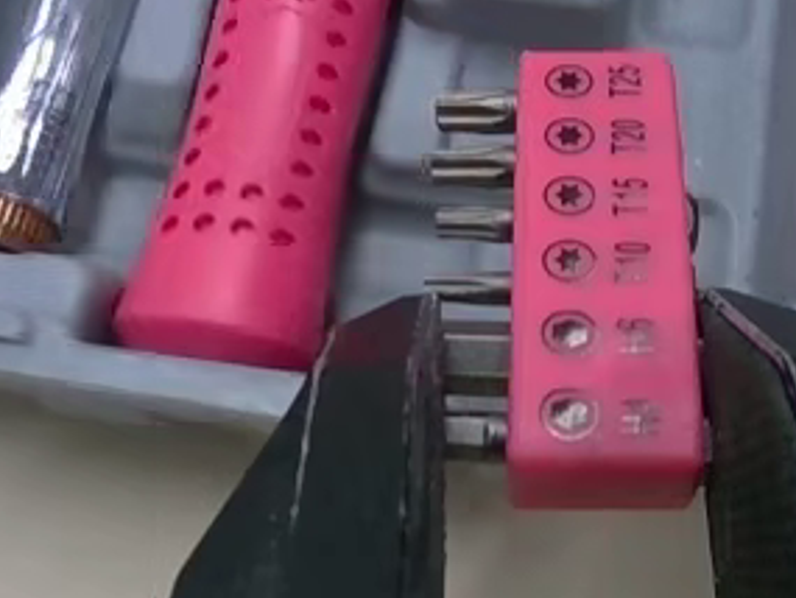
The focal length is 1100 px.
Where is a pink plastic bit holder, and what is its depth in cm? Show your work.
Position in the image: (599, 283)
Endpoints: (512, 279), (694, 279)
Size in the image = 694 - 512 = 182 px
Actual size: about 1.7 cm
Depth = focal length * actual size / size in the image = 1100 * 1.7 / 182 = 10.3 cm
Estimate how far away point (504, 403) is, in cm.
10.1
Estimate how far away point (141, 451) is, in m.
0.131
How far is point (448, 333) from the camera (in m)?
0.108
